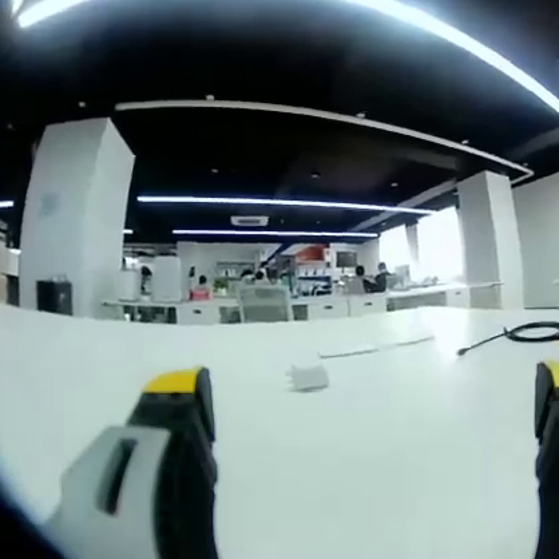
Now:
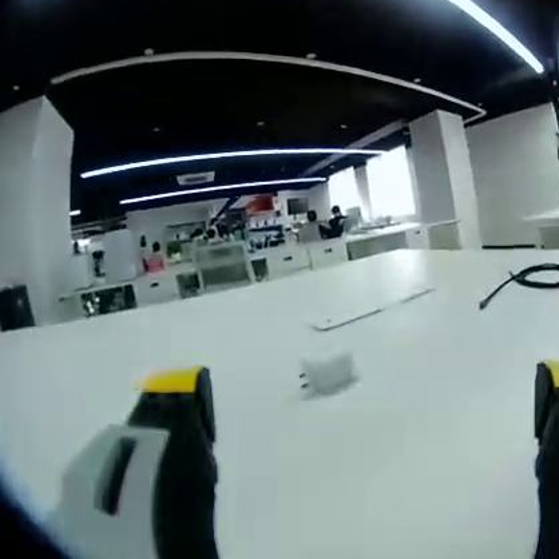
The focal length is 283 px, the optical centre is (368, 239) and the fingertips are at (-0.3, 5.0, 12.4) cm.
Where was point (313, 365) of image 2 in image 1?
[298, 367]
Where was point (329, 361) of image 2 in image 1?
[310, 367]
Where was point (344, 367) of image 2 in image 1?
[321, 374]
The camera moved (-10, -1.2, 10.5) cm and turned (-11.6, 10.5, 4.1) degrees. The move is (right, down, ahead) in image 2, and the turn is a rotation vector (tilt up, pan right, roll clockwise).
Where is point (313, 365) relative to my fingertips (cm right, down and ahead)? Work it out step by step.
Same point in image 1: (298, 367)
Lens distortion: large, but it mostly cancels out here
Without the rotation = (298, 367) rotated by (11.6, -10.5, -4.1) degrees = (254, 315)
Parallax in x = 254 - 313 = -59 px
Pixels from centre = 254 - 368 = -114 px
Depth = (focal length × move right - pixels from centre × move ahead) / parallax = (283 × (-10) - (-114) × 10.5) / (-59) = (-2830 - (-1197)) / (-59) = -1633 / (-59) = 27.7 cm
Right of the camera ≈ -5.9 cm
Down from the camera ≈ 13.5 cm
From the fingertips = (right, down, depth) - fingertips = (-5.9, 13.5, 27.7) - (-0.3, 5.0, 12.4) = (-5.6, 8.5, 15.3) cm
Between the fingers? no
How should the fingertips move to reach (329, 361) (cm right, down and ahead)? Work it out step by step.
Same point in image 1: (310, 367)
Lens distortion: large, but it mostly cancels out here
Without the rotation = (310, 367) rotated by (11.6, -10.5, -4.1) degrees = (267, 313)
Parallax in x = 267 - 329 = -62 px
Pixels from centre = 267 - 368 = -101 px
Depth = (focal length × move right - pixels from centre × move ahead) / parallax = (283 × (-10) - (-101) × 10.5) / (-62) = (-2830 - (-1060.5)) / (-62) = -1769.5 / (-62) = 28.5 cm
Right of the camera ≈ -4.2 cm
Down from the camera ≈ 13.3 cm
From the fingertips = (right, down, depth) - fingertips = (-4.2, 13.3, 28.5) - (-0.3, 5.0, 12.4) = (-3.9, 8.3, 16.1) cm
Between the fingers? no
